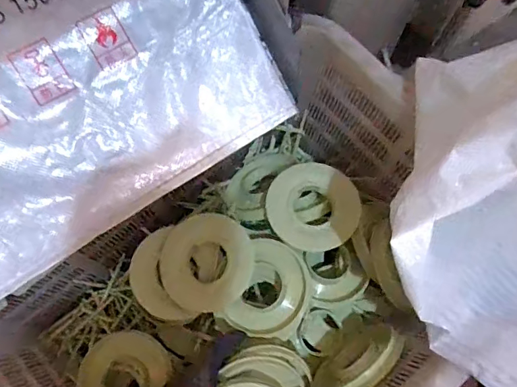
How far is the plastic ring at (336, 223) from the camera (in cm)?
62.4
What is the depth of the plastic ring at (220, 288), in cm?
62.2
